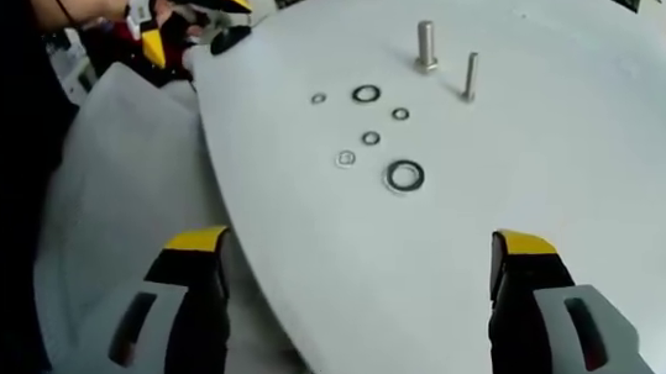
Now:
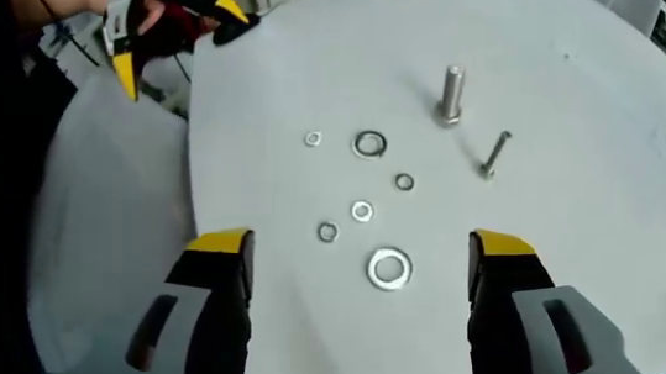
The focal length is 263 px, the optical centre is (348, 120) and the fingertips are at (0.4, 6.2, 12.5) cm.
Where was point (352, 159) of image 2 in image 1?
[354, 106]
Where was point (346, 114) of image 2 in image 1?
[342, 77]
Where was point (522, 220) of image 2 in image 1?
[507, 128]
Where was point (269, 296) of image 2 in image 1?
[300, 222]
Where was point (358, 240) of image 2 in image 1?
[372, 159]
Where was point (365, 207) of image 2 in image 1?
[372, 136]
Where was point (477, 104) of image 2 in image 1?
[451, 53]
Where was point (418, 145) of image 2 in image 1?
[406, 88]
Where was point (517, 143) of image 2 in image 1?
[488, 72]
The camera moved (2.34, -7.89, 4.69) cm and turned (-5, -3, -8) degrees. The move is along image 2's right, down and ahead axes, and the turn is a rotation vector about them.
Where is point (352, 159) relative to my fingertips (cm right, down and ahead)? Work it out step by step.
Match in image 1: (354, 106)
Lens distortion: small
Corrected for the turn = (354, 106) rotated by (5, 3, 8) degrees = (371, 85)
Parallax in y = 85 - 159 = -74 px
Pixels from centre = 85 - 120 = -35 px
Depth = (focal length × move down - pixels from centre × move ahead) / parallax = (263 × (-7.89) - (-35) × 4.69) / (-74) = (-2075.07 - (-164.15)) / (-74) = -1910.92 / (-74) = 25.8 cm
Right of the camera = (x - centre x) × depth / focal length = (352 - 348) × 25.8 / 263 = 0.4 cm
Down from the camera = (y - centre y) × depth / focal length = (159 - 120) × 25.8 / 263 = 3.8 cm
From the fingertips = (right, down, depth) - fingertips = (0.4, 3.8, 25.8) - (0.4, 6.2, 12.5) = (0.0, -2.4, 13.3) cm
Is that point where the fingertips would close? no
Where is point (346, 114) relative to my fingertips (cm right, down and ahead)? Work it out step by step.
Match in image 1: (342, 77)
Lens distortion: small
Corrected for the turn = (342, 77) rotated by (5, 3, 8) degrees = (364, 54)
Parallax in y = 54 - 114 = -60 px
Pixels from centre = 54 - 120 = -66 px
Depth = (focal length × move down - pixels from centre × move ahead) / parallax = (263 × (-7.89) - (-66) × 4.69) / (-60) = (-2075.07 - (-309.54)) / (-60) = -1765.53 / (-60) = 29.4 cm
Right of the camera = (x - centre x) × depth / focal length = (346 - 348) × 29.4 / 263 = -0.2 cm
Down from the camera = (y - centre y) × depth / focal length = (114 - 120) × 29.4 / 263 = -0.7 cm
From the fingertips = (right, down, depth) - fingertips = (-0.2, -0.7, 29.4) - (0.4, 6.2, 12.5) = (-0.6, -6.9, 16.9) cm
Is that point where the fingertips would close? no
